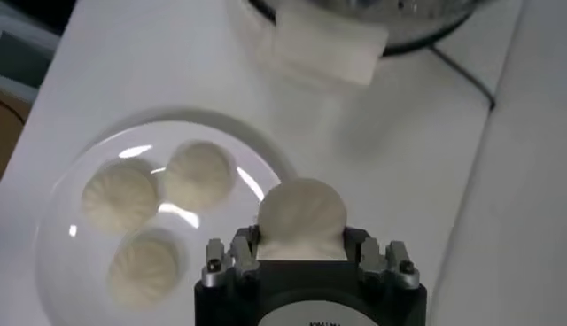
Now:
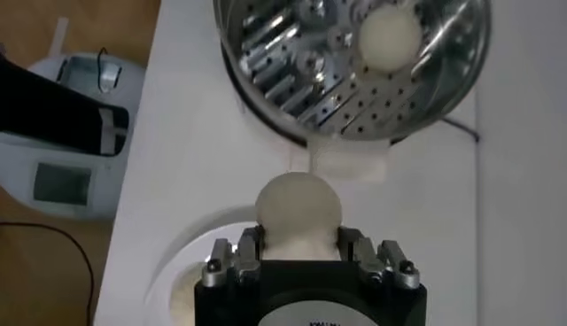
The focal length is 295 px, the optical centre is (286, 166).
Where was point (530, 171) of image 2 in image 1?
[545, 145]
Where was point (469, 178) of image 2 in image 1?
[470, 146]
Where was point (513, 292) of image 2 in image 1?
[478, 276]
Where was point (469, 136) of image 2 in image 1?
[484, 99]
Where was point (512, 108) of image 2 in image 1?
[549, 69]
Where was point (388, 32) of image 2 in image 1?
out of view
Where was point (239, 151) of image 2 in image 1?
[211, 44]
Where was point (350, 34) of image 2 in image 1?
out of view
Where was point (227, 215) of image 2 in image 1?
[178, 115]
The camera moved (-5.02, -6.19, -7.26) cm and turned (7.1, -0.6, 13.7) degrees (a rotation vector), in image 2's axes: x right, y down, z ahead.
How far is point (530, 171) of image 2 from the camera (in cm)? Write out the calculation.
In image 1: (545, 145)
Lens distortion: small
With the camera's turn undone = (545, 145) rotated by (-7.1, 0.6, -13.7) degrees = (539, 120)
Parallax in y = 120 - 171 = -51 px
Pixels from centre = 120 - 166 = -46 px
Depth = (focal length * move down - pixels from centre * move ahead) / parallax = (295 * (-6.19) - (-46) * (-7.26)) / (-51) = (-1826.05 - 333.96) / (-51) = -2160.01 / (-51) = 42.4 cm
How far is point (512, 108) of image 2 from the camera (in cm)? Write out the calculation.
In image 1: (549, 69)
Lens distortion: small
With the camera's turn undone = (549, 69) rotated by (-7.1, 0.6, -13.7) degrees = (518, 50)
Parallax in y = 50 - 108 = -58 px
Pixels from centre = 50 - 166 = -116 px
Depth = (focal length * move down - pixels from centre * move ahead) / parallax = (295 * (-6.19) - (-116) * (-7.26)) / (-58) = (-1826.05 - 842.16) / (-58) = -2668.21 / (-58) = 46.0 cm
